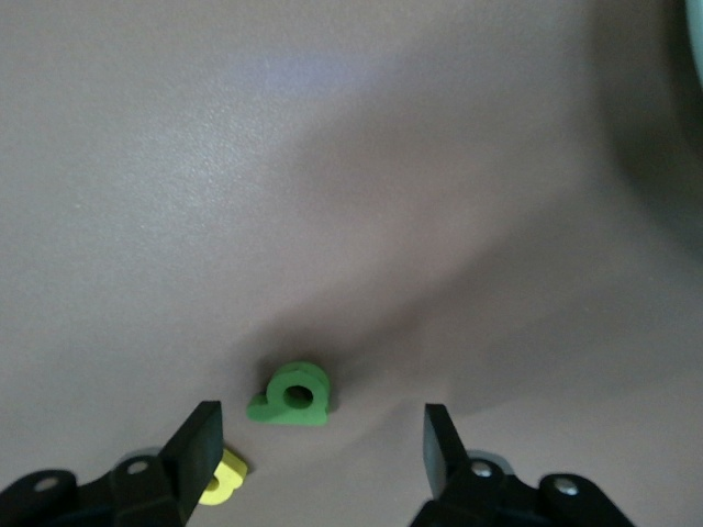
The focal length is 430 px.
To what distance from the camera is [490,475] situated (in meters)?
0.106

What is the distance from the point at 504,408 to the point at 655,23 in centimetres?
13.8

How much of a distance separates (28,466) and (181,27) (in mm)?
198

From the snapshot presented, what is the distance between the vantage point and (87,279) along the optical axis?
164 millimetres

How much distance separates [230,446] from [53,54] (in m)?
0.161

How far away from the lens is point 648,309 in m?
0.151

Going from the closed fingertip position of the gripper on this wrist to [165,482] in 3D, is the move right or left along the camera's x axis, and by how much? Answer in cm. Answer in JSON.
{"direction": "left", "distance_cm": 3.6}

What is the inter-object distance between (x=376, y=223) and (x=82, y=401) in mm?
146

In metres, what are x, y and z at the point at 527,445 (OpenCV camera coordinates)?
(0.070, 0.073, 0.170)

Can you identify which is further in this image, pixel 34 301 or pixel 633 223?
pixel 34 301

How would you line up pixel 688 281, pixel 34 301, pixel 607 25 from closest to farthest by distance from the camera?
pixel 607 25, pixel 688 281, pixel 34 301

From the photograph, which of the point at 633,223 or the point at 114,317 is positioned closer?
the point at 633,223

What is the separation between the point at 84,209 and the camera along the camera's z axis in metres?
0.156

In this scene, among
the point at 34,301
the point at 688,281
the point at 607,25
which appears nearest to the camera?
the point at 607,25

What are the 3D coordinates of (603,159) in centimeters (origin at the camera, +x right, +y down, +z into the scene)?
(8.2, -3.5, 13.8)

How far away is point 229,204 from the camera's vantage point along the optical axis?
0.152 meters

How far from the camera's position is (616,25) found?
5.00 inches

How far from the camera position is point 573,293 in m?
0.152

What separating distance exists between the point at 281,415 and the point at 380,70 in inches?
5.19

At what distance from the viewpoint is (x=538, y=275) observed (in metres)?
0.151

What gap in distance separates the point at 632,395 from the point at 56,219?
228mm

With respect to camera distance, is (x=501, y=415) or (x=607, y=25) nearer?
(x=607, y=25)

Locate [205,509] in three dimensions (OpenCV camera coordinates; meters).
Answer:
(-0.067, 0.111, 0.191)

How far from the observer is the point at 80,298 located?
0.166 metres

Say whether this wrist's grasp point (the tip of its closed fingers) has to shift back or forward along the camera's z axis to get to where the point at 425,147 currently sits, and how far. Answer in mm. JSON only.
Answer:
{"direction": "back", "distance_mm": 22}

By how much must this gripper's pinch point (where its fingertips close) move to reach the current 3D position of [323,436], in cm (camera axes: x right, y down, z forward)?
(-0.2, 1.1, 1.2)

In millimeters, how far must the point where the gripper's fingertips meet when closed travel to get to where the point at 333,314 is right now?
41
